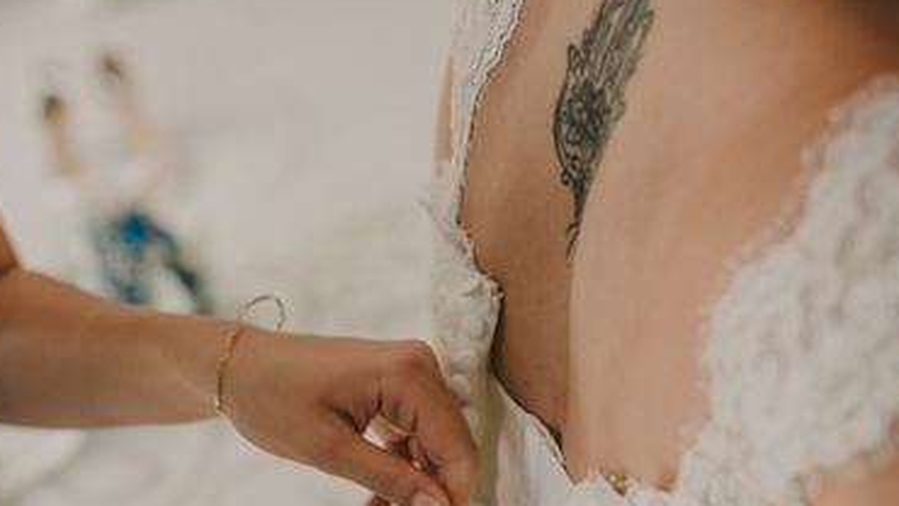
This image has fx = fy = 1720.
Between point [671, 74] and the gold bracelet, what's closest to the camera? Looks like point [671, 74].
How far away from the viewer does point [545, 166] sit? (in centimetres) Roughly 72.7 centimetres from the viewpoint.
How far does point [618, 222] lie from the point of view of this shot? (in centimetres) Roughly 67.3 centimetres.
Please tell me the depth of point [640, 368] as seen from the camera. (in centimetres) I'd estimate 66.4 centimetres.
